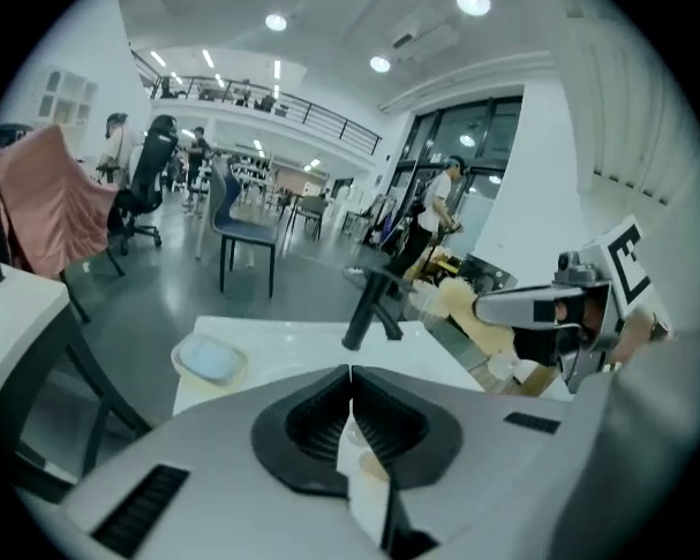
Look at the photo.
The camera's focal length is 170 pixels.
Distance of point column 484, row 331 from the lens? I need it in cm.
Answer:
14.7 cm, roughly.
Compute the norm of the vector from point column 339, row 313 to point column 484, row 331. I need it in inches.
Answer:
About 49.4 in.
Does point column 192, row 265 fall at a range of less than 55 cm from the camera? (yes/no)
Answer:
No
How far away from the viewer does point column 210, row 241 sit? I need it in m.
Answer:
I'd say 1.545 m.
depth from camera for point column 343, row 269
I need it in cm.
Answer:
Looks like 225.0 cm.
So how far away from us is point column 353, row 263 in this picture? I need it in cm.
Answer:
Depth: 261.5 cm.
